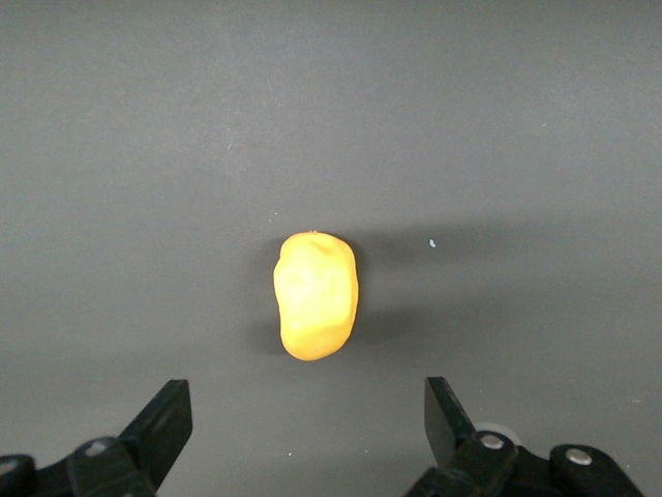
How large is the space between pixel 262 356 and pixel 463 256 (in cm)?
18.3

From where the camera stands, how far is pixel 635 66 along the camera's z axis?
297mm

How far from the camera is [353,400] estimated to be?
340 mm

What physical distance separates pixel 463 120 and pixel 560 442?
29.4 cm

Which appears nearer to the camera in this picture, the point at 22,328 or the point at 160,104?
the point at 160,104

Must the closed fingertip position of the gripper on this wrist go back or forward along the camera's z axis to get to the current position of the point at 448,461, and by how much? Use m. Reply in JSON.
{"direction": "back", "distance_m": 0.055}

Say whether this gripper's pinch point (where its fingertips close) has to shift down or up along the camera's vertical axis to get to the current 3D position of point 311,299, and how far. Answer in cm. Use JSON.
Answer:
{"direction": "up", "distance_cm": 3.0}

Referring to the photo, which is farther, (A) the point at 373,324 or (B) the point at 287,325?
(A) the point at 373,324

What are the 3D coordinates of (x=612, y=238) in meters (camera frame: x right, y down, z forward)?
(0.225, -0.012, 0.321)

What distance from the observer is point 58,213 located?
30.2 centimetres

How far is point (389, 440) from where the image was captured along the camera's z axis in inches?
13.73

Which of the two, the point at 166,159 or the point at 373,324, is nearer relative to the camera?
the point at 166,159

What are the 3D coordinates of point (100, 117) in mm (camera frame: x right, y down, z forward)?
(-170, -99, 290)

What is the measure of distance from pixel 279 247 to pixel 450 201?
13.7 centimetres

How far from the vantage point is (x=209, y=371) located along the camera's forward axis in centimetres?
33.1

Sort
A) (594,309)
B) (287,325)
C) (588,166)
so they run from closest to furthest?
(287,325) < (588,166) < (594,309)

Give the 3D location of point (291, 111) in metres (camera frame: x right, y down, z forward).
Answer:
(-0.032, -0.104, 0.294)

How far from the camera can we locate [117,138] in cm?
29.3

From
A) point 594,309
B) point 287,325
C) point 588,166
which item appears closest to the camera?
point 287,325

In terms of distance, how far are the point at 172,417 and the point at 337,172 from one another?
0.214 meters

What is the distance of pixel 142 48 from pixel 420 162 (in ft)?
0.711

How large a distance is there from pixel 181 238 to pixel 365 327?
162 mm

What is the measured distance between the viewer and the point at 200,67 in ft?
0.938

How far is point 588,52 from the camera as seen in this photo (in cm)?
29.3

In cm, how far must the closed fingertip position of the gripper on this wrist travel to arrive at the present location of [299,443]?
21.0

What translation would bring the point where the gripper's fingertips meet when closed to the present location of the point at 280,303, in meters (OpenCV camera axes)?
(-0.027, -0.027, 0.115)

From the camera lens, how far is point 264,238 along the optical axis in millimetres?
312
